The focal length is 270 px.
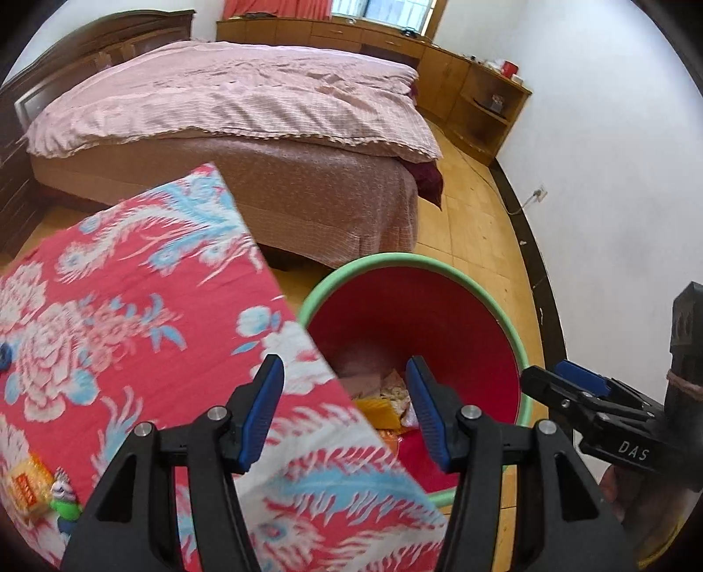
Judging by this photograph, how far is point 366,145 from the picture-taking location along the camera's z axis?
1.705 ft

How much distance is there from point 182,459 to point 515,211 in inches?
73.12

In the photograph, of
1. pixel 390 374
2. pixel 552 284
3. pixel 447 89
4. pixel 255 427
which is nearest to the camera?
pixel 255 427

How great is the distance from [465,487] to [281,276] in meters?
0.77

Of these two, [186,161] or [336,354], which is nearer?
[336,354]

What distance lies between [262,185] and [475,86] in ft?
7.43

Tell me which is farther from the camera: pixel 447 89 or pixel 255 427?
pixel 447 89

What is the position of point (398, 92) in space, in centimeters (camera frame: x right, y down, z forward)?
(19.4, -77.0, 82.9)

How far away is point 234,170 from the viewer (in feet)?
1.83

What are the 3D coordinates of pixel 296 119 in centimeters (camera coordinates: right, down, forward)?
(-11.7, -39.0, 51.7)

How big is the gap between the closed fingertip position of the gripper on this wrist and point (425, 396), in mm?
49

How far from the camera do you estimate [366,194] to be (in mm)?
580

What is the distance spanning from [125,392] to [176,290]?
9.0cm

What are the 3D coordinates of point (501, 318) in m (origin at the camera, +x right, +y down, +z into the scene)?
(0.167, 0.030, 0.260)

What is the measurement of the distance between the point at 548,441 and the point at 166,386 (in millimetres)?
202

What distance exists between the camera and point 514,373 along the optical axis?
23.6 cm

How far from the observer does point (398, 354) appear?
0.41m

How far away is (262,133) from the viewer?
0.52 m

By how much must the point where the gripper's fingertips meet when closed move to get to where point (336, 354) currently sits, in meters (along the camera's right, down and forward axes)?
(-0.017, 0.057, 0.251)

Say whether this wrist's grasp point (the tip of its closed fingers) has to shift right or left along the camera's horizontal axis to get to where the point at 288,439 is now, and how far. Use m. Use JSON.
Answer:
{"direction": "left", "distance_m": 0.037}

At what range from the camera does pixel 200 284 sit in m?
0.19

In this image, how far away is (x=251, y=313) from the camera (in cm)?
18.7

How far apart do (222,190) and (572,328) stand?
1.23 m

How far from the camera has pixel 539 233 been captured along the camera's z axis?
46.07 inches

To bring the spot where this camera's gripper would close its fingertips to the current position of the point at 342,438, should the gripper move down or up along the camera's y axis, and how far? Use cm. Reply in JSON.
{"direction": "down", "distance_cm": 5.7}

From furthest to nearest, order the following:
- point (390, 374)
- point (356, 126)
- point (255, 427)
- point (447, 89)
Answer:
point (447, 89)
point (356, 126)
point (390, 374)
point (255, 427)

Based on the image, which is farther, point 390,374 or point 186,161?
point 186,161
